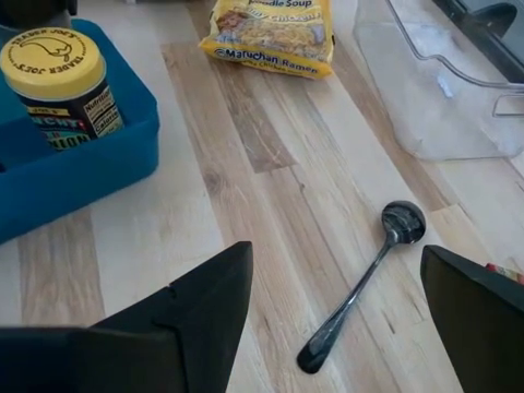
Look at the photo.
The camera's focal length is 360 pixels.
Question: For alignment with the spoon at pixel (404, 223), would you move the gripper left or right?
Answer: right

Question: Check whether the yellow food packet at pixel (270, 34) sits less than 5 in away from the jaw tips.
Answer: no

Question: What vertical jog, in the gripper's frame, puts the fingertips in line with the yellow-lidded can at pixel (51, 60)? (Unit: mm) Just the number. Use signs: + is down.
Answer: -59

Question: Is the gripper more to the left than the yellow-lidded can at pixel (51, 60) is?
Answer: no

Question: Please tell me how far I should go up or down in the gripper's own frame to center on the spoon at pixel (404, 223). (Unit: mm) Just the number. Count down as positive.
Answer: 69

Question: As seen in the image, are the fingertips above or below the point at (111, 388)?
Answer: above

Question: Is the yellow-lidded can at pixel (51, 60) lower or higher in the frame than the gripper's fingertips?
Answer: higher

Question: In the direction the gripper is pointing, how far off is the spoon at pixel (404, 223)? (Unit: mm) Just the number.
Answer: 178

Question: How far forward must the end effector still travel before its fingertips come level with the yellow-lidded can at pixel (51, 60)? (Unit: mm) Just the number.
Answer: 111

